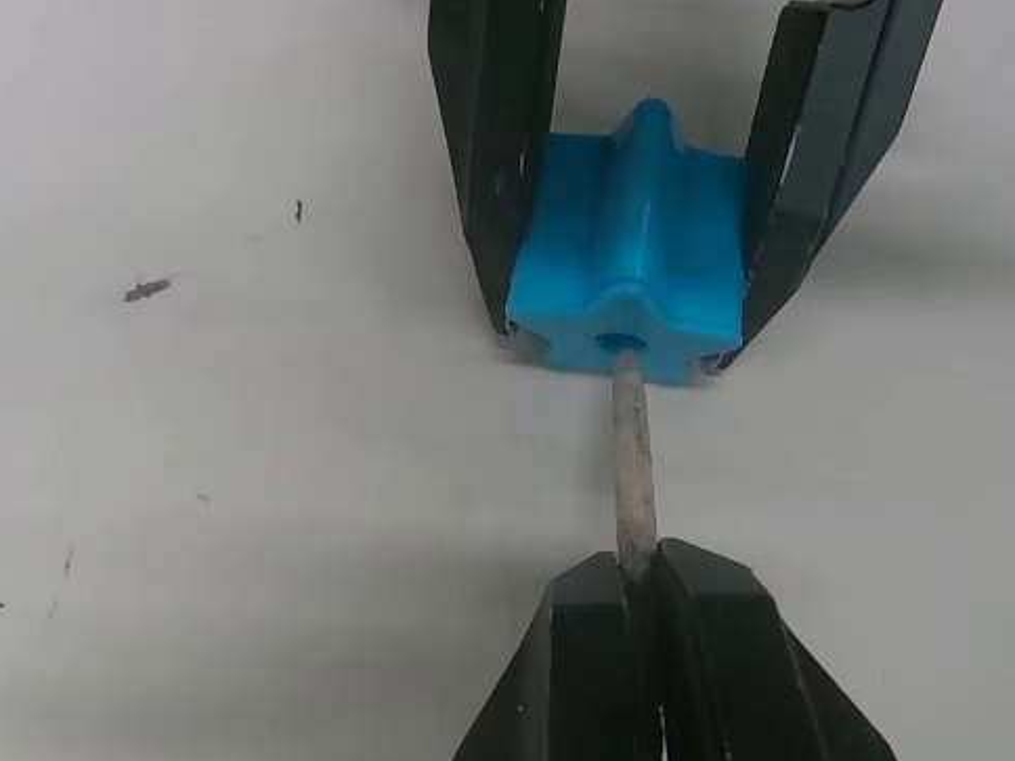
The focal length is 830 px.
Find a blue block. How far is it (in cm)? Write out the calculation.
Location: (630, 261)
Endpoints: (621, 346), (654, 101)
Size in the image = sqrt((654 - 621)^2 + (346 - 101)^2) = 247 px
Actual size ≈ 3.4 cm
Depth = focal length * actual size / size in the image = 830 * 3.4 / 247 = 11.4 cm
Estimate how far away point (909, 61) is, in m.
0.099
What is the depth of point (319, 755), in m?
0.115
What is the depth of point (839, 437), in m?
0.128
